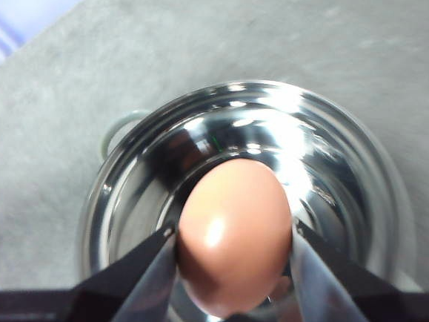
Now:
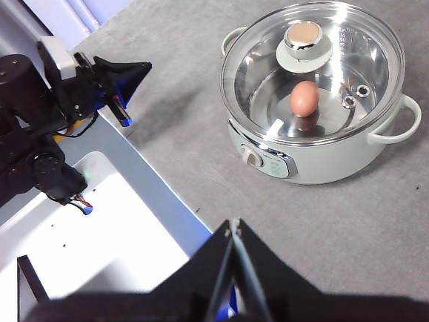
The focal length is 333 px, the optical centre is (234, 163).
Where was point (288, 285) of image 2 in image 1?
on the gripper
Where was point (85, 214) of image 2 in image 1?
out of view
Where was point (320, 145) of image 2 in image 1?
out of view
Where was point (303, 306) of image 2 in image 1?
on the gripper
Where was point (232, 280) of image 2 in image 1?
on the gripper
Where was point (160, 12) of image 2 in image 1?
[58, 59]
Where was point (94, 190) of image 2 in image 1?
out of view
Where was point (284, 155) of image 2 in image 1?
out of view
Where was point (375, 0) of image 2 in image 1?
[346, 48]
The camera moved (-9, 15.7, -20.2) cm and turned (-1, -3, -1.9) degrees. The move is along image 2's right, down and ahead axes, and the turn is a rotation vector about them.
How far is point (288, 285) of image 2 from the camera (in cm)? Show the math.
In image 1: it moves with the camera, so can't triangulate
Depth by eye ≈ 8.2 cm
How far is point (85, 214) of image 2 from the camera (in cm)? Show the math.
In image 1: out of view, so can't triangulate
Depth by eye ≈ 57.5 cm
